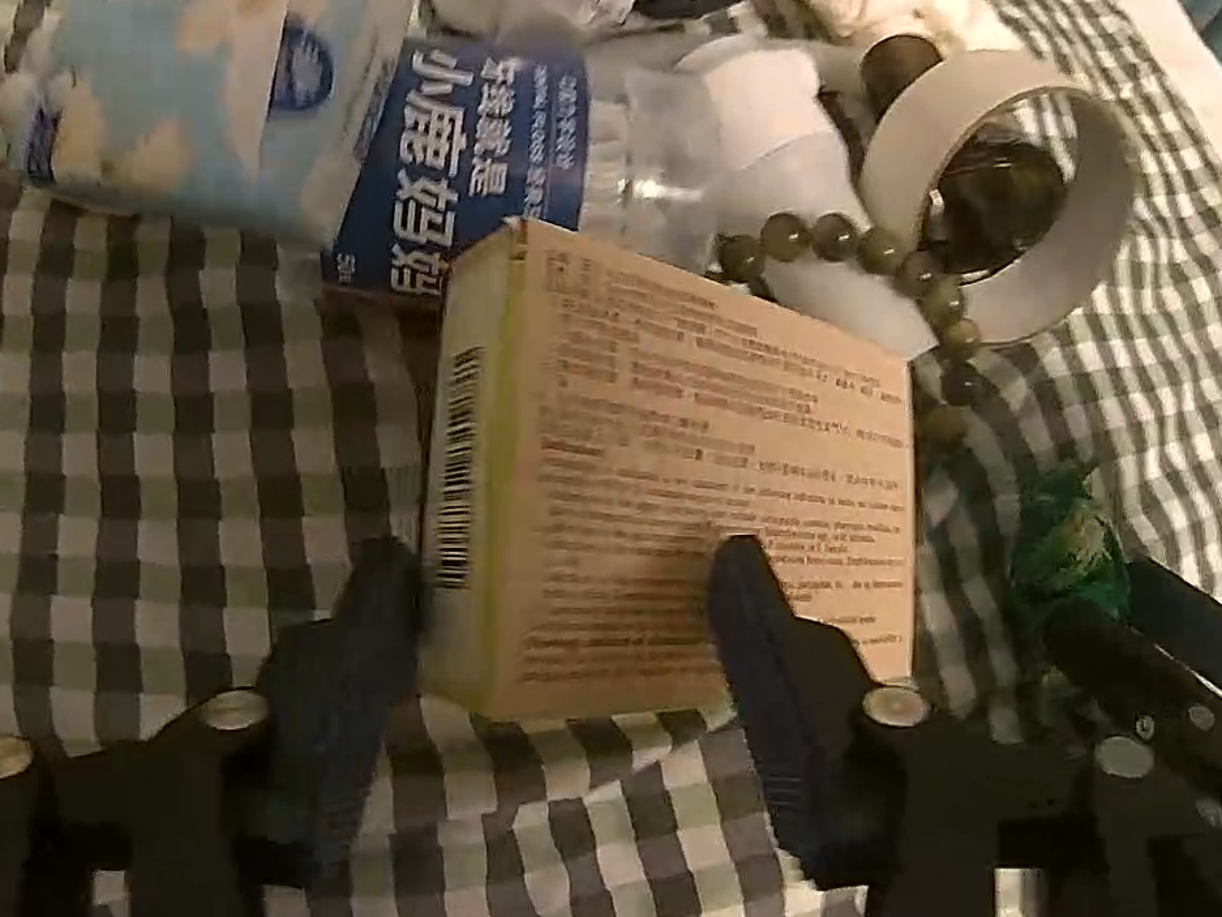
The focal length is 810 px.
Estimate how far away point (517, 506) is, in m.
0.107
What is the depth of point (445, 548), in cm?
11.2
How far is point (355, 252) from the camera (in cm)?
15.4
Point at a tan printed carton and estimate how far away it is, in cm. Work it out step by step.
Pixel: (695, 451)
Edge pixels: (668, 711), (672, 266)
Size in the image = √((672 - 668)² + (711 - 266)²) = 445 px
True size ≈ 7.0 cm
Depth = focal length · true size / size in the image = 810 · 7.0 / 445 = 12.7 cm
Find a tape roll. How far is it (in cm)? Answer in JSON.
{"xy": [1011, 188], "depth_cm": 21.1}
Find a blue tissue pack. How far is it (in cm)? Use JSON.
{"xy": [210, 84], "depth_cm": 12.5}
